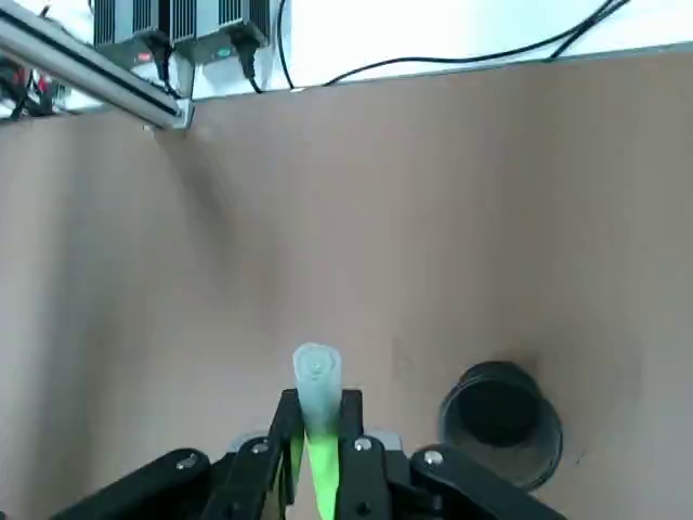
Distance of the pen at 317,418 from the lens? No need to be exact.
14 centimeters
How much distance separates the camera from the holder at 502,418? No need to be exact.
39 centimeters
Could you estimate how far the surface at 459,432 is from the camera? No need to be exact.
37 centimeters
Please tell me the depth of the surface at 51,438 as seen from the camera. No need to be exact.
62 centimeters
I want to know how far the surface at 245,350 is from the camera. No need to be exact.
51 centimeters
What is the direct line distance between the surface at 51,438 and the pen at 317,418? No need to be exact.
68 centimeters
